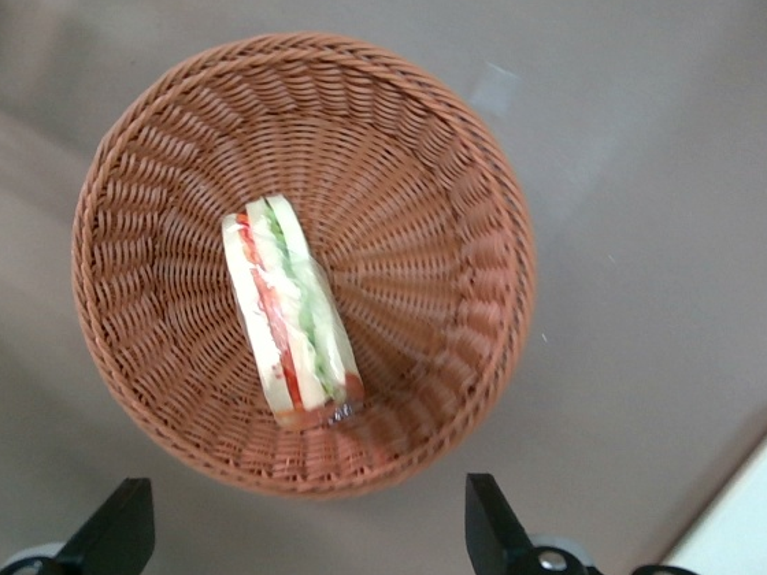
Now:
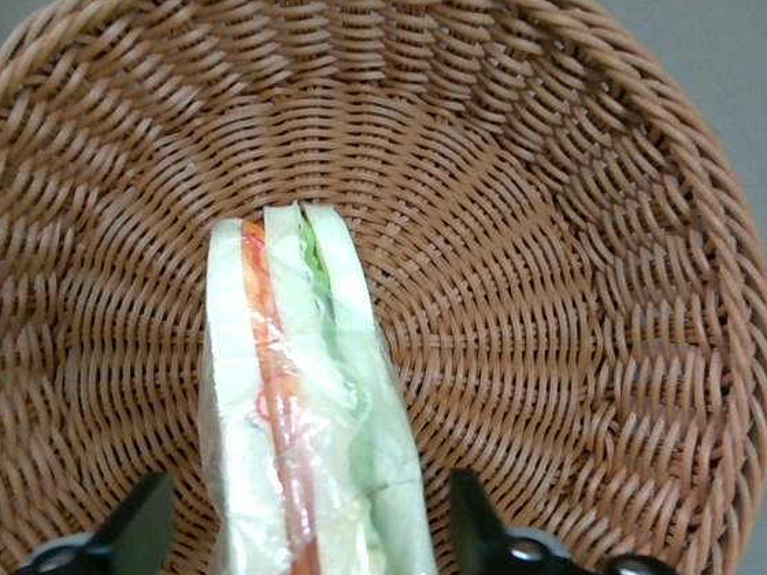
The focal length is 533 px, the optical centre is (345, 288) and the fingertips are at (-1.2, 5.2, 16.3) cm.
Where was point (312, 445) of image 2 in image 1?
[282, 316]
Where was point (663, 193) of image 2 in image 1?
[457, 146]
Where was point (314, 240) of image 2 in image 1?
[274, 217]
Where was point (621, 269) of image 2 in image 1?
[455, 188]
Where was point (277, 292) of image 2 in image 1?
[259, 251]
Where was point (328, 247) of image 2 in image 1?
[282, 219]
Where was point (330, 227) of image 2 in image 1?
[282, 208]
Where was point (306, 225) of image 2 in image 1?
[269, 209]
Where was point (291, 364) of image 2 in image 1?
[270, 285]
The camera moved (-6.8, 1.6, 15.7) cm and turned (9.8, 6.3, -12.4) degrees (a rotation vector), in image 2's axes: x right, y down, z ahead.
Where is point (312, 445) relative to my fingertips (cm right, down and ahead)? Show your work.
Match in image 1: (282, 316)
Lens distortion: small
Without the rotation = (282, 316) rotated by (-9.8, -6.3, 12.4) degrees = (205, 389)
Shift in x = 205 - 312 = -107 px
Pixels from centre = 205 - 345 = -140 px
Depth = (focal length * move right - pixels from centre * move ahead) / shift = (533 * (-6.8) - (-140) * 15.7) / (-107) = (-3624.4 - (-2198)) / (-107) = -1426.4 / (-107) = 13.3 cm
Right of the camera = (x - centre x) * depth / focal length = (312 - 345) * 13.3 / 533 = -0.8 cm
Down from the camera = (y - centre y) * depth / focal length = (445 - 288) * 13.3 / 533 = 3.9 cm
Offset = (right, down, depth) - fingertips = (-0.8, 3.9, 13.3) - (-1.2, 5.2, 16.3) = (0.4, -1.3, -3.0) cm
Would closing now pinch that exact spot? maybe
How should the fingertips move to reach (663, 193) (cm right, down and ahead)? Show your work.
Match in image 1: (457, 146)
Lens distortion: small
Without the rotation = (457, 146) rotated by (-9.8, -6.3, 12.4) degrees = (412, 261)
Shift in x = 412 - 663 = -251 px
Pixels from centre = 412 - 345 = 67 px
Depth = (focal length * move right - pixels from centre * move ahead) / shift = (533 * (-6.8) - 67 * 15.7) / (-251) = (-3624.4 - 1051.9) / (-251) = -4676.3 / (-251) = 18.6 cm
Right of the camera = (x - centre x) * depth / focal length = (663 - 345) * 18.6 / 533 = 11.1 cm
Down from the camera = (y - centre y) * depth / focal length = (193 - 288) * 18.6 / 533 = -3.3 cm
Offset = (right, down, depth) - fingertips = (11.1, -3.3, 18.6) - (-1.2, 5.2, 16.3) = (12.3, -8.5, 2.3) cm
Would closing now pinch that exact spot? no
